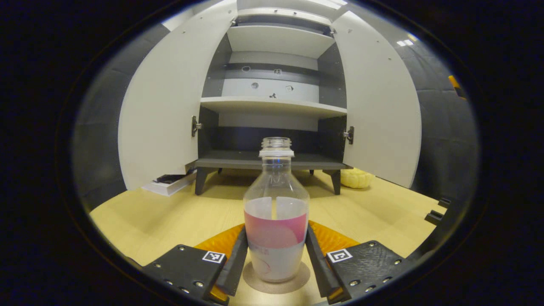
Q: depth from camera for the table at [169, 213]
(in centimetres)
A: 26.9 centimetres
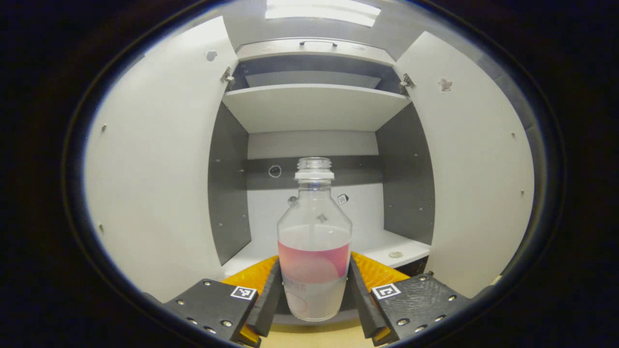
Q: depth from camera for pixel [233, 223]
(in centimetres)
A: 37.1 centimetres
